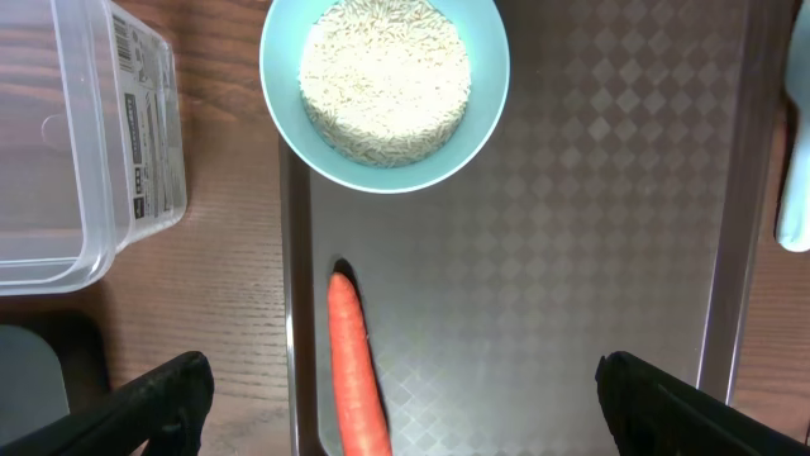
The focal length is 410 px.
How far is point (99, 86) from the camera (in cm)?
15.3
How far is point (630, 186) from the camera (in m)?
0.27
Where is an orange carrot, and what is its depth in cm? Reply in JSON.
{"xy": [361, 418], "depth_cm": 25.0}
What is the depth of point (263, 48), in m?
0.19
